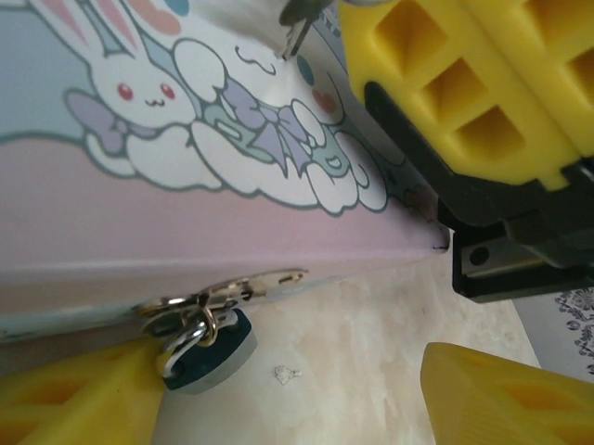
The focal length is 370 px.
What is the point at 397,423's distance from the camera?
189mm

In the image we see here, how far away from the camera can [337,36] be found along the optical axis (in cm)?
11.0

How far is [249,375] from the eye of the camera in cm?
13.4

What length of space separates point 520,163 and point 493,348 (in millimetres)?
344

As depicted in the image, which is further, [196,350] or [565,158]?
[196,350]

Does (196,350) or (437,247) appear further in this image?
(437,247)

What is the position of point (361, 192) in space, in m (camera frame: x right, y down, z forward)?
(0.016, -0.008, 0.085)

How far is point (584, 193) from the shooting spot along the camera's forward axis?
0.062m

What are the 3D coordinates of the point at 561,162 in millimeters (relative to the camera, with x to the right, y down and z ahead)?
(46, -11, 61)

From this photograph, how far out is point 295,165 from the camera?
68mm

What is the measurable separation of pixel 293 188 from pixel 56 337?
7.7 centimetres

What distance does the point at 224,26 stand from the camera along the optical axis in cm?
6.6

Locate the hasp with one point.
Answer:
[232, 289]

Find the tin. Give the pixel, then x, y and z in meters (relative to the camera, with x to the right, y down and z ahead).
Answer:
(138, 217), at (-0.017, -0.001, 0.041)

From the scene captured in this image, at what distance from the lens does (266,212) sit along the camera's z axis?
5.7cm

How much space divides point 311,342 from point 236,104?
12.8cm

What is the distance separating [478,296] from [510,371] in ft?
0.121

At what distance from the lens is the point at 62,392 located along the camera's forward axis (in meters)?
0.073

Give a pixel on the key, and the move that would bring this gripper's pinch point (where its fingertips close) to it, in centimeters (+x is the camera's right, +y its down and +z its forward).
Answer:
[295,33], offset (0.0, -7.4, -1.9)

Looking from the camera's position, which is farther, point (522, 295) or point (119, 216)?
point (522, 295)

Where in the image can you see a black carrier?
(521, 250)

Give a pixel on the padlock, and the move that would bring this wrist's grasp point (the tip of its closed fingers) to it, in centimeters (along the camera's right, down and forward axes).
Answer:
(211,350), offset (-2.0, -0.4, -0.5)
